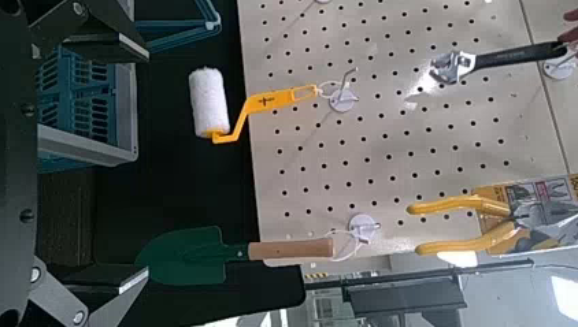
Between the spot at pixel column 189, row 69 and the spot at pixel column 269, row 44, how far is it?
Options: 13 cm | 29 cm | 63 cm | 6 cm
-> 13 cm
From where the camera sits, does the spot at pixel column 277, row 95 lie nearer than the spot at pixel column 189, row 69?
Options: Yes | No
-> Yes
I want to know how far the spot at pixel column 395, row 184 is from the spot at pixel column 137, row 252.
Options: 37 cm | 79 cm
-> 37 cm
